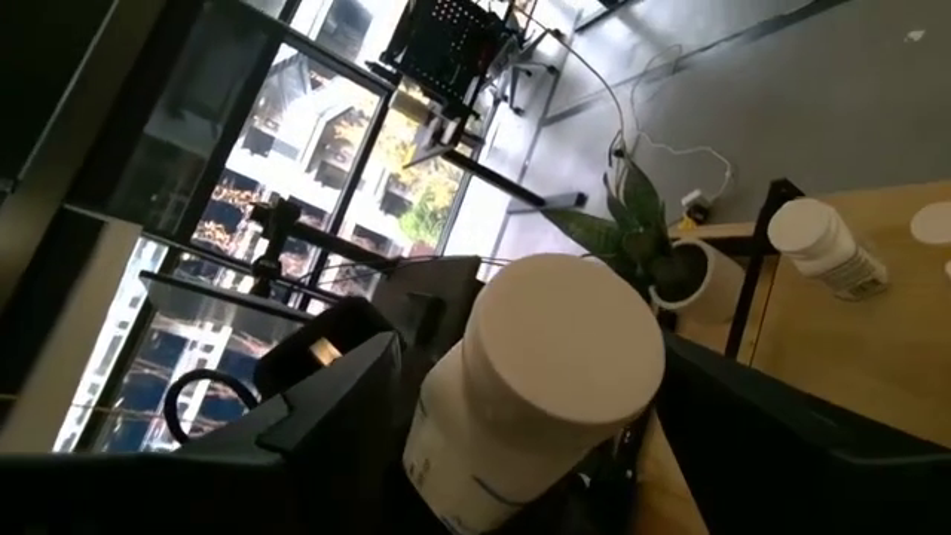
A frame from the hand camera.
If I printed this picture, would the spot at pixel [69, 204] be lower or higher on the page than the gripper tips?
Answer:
In the picture, the spot at pixel [69, 204] appears higher than the gripper tips.
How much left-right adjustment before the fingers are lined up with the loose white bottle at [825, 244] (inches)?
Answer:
Roughly 8 in to the right for the loose white bottle at [825, 244].
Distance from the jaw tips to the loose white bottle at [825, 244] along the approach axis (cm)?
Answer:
Approximately 20 cm.
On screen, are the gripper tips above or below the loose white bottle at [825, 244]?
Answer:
The gripper tips appear below the loose white bottle at [825, 244] in the photo.
